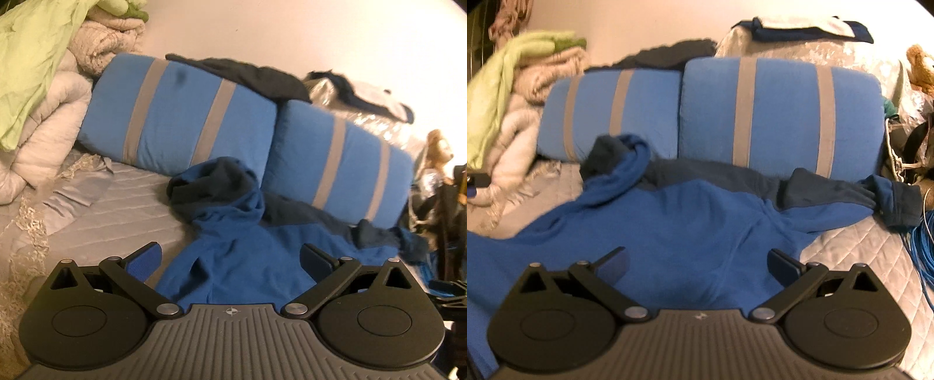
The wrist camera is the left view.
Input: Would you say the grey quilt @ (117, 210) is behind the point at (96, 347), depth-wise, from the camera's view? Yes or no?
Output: Yes
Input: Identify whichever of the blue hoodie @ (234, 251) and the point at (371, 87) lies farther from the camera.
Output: The point at (371, 87)
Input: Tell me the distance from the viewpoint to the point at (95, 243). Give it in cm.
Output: 32.0 cm
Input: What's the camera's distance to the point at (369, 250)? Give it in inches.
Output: 19.2 in
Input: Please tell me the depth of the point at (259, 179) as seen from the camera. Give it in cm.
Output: 63.9 cm
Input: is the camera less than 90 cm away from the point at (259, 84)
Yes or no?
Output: Yes
